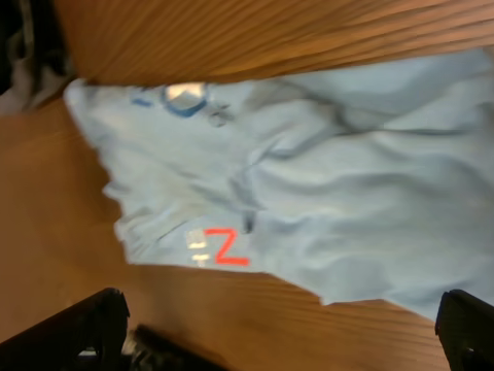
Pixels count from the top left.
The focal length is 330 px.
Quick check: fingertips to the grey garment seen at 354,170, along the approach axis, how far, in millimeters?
117
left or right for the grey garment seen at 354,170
right
